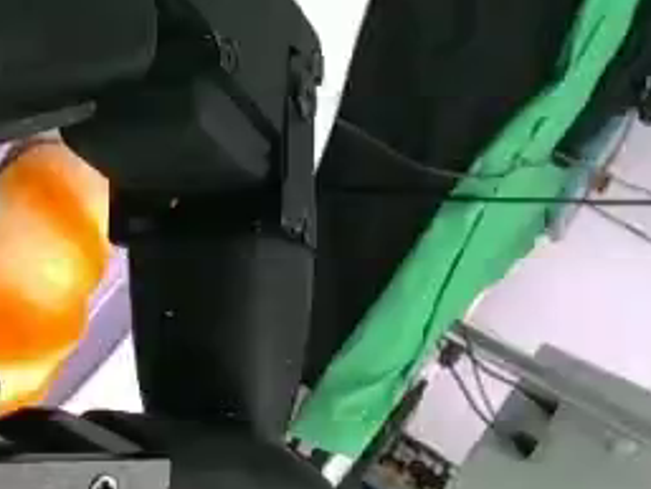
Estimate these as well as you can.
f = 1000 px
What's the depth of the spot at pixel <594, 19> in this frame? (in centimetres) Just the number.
82.9
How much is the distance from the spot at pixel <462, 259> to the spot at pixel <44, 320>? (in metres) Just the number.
0.680
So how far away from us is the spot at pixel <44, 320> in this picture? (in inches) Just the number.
12.4
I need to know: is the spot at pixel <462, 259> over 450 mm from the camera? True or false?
True
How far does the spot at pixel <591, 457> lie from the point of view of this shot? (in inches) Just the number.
59.2
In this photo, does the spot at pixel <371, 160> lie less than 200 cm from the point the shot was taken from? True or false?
True
